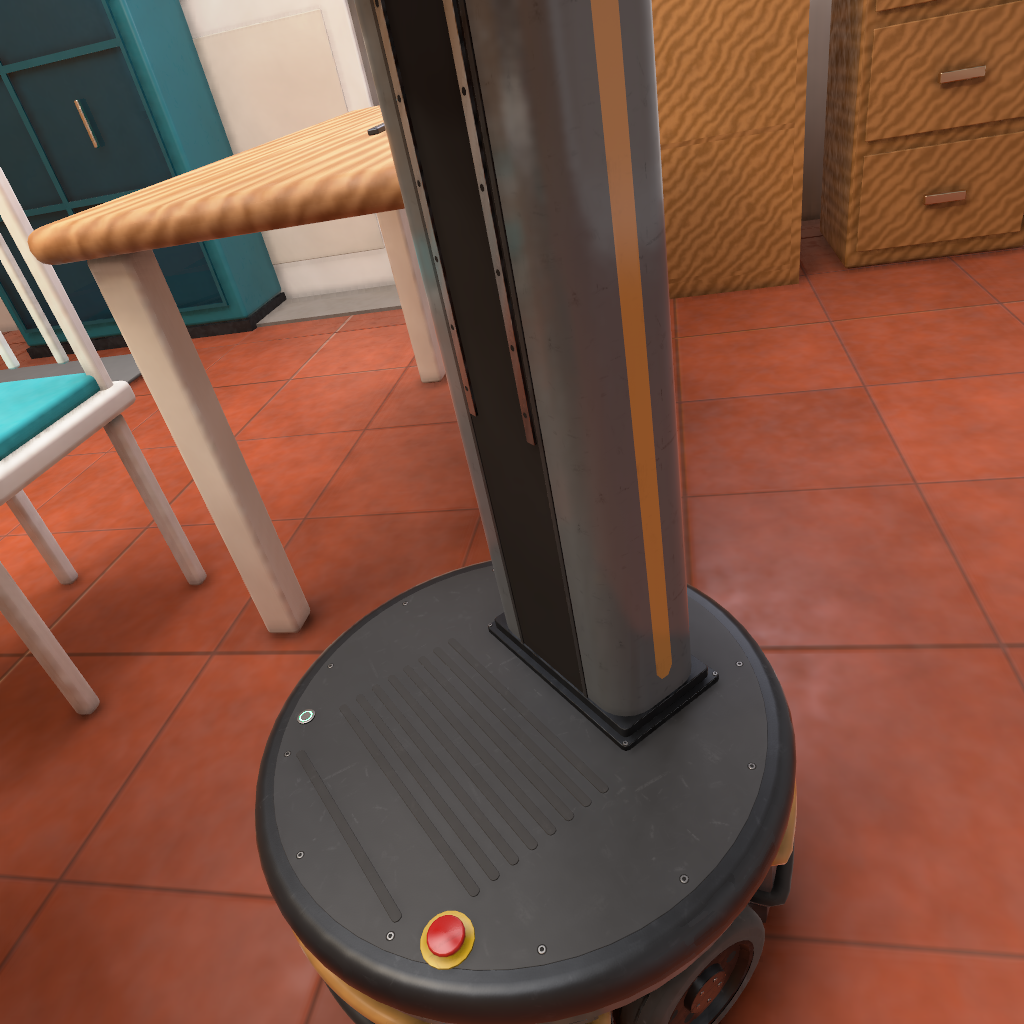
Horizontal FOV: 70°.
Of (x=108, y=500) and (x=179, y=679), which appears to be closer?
(x=179, y=679)

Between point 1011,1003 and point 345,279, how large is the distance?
3.33 metres

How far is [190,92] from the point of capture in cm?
286.7

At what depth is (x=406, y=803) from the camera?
29.01 inches

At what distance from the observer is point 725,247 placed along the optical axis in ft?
8.05

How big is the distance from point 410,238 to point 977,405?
1532 mm

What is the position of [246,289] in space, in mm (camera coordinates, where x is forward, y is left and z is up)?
(3168, 1158, 970)

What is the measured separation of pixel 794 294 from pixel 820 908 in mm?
2048

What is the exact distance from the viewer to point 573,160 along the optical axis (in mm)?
466

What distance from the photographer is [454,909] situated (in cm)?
63.9

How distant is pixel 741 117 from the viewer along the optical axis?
7.317 feet

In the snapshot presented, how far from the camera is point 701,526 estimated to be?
1.46m

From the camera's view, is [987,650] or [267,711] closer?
[987,650]

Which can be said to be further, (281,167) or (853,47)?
(853,47)

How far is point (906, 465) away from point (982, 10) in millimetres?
1509

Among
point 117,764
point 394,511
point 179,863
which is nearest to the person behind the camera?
point 179,863

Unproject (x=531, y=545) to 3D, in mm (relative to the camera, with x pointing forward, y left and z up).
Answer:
(727, -20, -34)

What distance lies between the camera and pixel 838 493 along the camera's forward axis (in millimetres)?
1469

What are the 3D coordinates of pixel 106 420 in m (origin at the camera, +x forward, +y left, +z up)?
(1.344, 0.750, 0.169)

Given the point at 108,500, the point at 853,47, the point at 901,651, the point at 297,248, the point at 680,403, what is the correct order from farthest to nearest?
the point at 297,248
the point at 853,47
the point at 108,500
the point at 680,403
the point at 901,651

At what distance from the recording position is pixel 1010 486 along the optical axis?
139.0cm

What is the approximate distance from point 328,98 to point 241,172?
2.19 m

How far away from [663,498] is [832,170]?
252.3 cm
